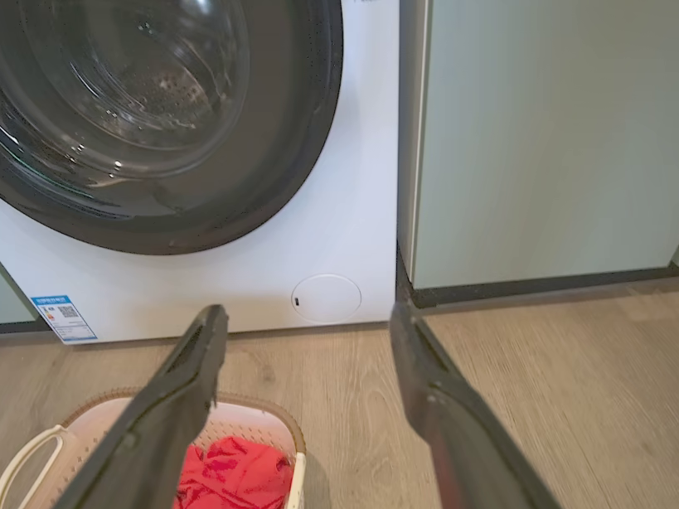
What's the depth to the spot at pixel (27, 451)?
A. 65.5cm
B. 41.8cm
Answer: B
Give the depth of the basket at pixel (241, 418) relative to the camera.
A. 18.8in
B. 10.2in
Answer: A
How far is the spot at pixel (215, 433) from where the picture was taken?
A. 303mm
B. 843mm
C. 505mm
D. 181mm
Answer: C
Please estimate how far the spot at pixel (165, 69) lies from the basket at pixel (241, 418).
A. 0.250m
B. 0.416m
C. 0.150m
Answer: B
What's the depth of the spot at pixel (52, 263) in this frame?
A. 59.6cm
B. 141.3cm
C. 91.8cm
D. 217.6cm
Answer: A
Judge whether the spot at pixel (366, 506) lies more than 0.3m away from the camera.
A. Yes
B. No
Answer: A
